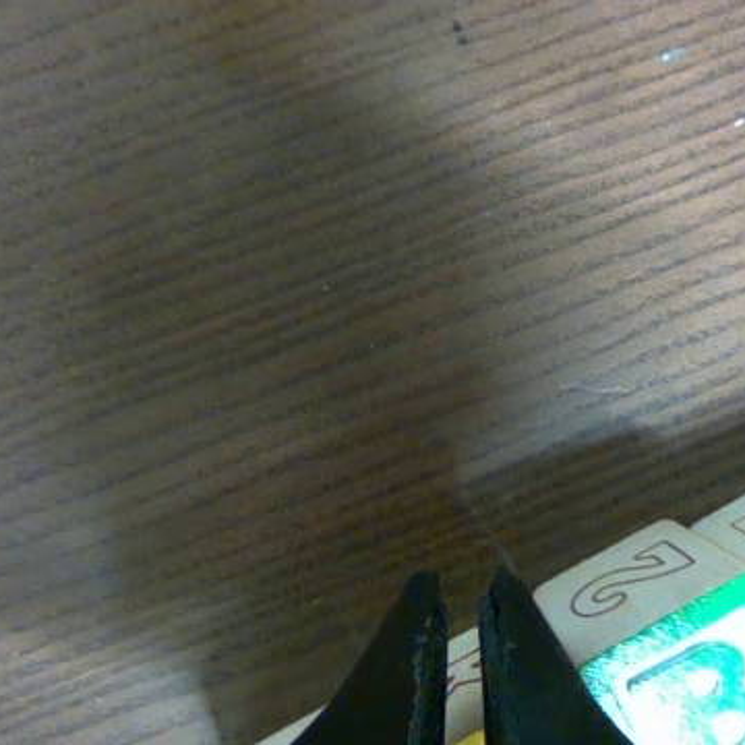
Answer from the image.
1. left/right distance from the fingertips to the block at pixel (x=663, y=617)
(in centimeters) Reply in plain English.
My estimate is 3.0cm right.
